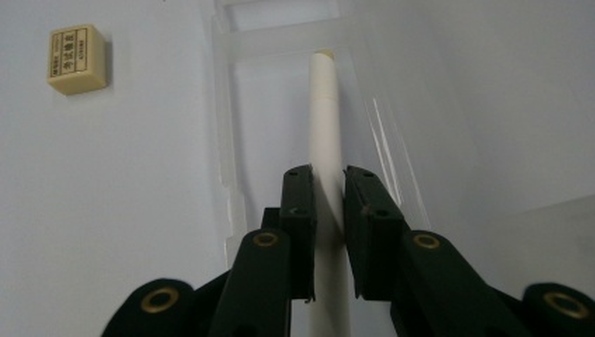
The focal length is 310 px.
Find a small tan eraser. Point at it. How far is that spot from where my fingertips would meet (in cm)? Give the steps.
Where the fingertips would meet: at (321, 186), depth ≈ 11.2 cm
Small tan eraser: at (77, 42), depth ≈ 15.5 cm
Ahead = object depth - fingertip depth = 15.5 - 11.2 = 4.3 cm
Right of the fingertips ≈ -12.1 cm
Down from the fingertips ≈ -7.1 cm
Total distance = √(ahead² + right² + down²) = √(4.3² + (-12.1)² + (-7.1)²) = 14.7 cm
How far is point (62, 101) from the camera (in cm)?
15.9
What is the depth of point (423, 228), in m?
0.13
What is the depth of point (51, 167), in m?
0.15
